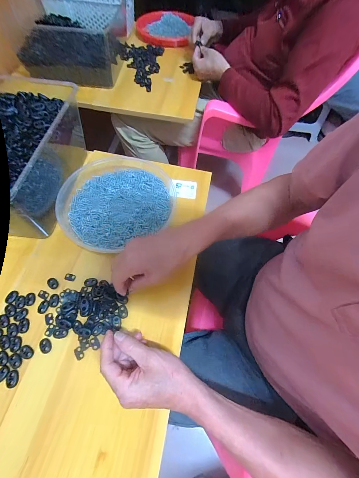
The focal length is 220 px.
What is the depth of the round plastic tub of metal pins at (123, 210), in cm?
44.7
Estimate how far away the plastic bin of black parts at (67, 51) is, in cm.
62.6
